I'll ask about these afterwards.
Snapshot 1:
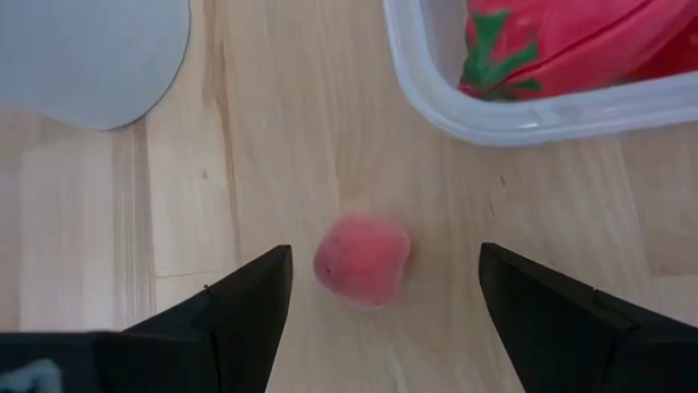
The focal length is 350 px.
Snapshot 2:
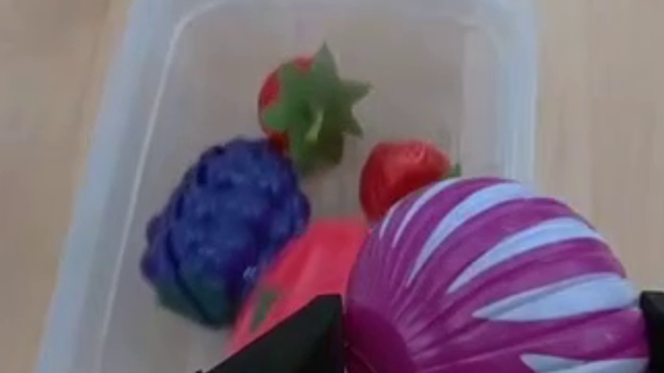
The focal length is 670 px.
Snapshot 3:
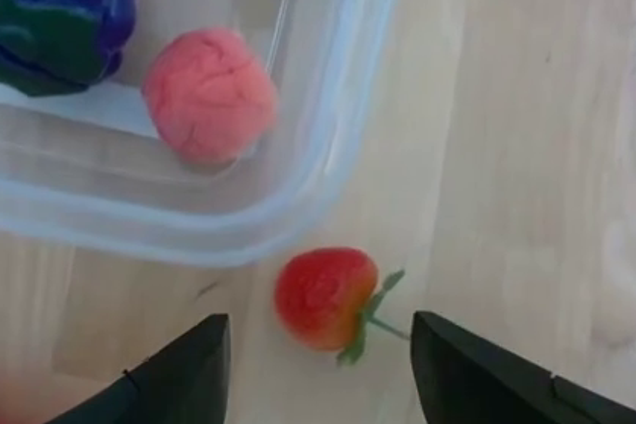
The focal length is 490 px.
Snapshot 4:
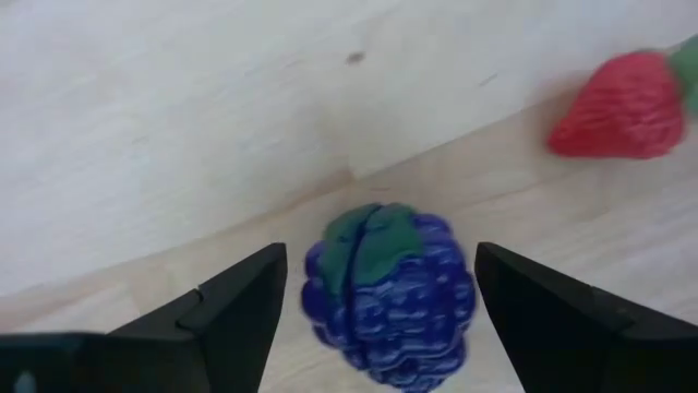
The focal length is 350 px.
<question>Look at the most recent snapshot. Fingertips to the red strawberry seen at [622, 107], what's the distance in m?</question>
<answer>The gap between the jaw tips and the red strawberry seen at [622, 107] is about 0.079 m.</answer>
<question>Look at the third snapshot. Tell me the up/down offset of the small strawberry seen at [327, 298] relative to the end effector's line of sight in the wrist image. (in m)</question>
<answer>To line the gripper up with the small strawberry seen at [327, 298] in its own frame, it must move 0.004 m up.</answer>
